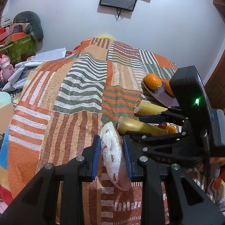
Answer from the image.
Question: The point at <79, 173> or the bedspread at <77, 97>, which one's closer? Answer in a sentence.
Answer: That's the point at <79, 173>.

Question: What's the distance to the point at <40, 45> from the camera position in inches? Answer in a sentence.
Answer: I'd estimate 40.3 inches.

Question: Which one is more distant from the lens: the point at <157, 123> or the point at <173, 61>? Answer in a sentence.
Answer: The more distant is the point at <173, 61>.

